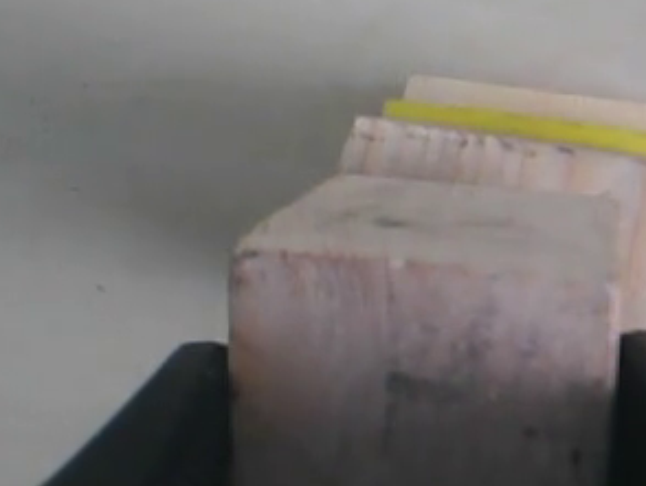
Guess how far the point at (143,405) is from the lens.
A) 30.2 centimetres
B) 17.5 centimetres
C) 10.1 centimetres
C) 10.1 centimetres
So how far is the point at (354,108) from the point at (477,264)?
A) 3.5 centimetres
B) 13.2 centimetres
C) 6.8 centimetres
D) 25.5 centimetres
D) 25.5 centimetres
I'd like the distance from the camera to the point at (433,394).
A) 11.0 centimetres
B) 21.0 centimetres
A) 11.0 centimetres
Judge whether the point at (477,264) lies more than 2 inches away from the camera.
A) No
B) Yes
B) Yes
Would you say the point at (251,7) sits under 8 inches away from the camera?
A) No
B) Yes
A) No
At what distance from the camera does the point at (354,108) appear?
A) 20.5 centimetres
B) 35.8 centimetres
B) 35.8 centimetres
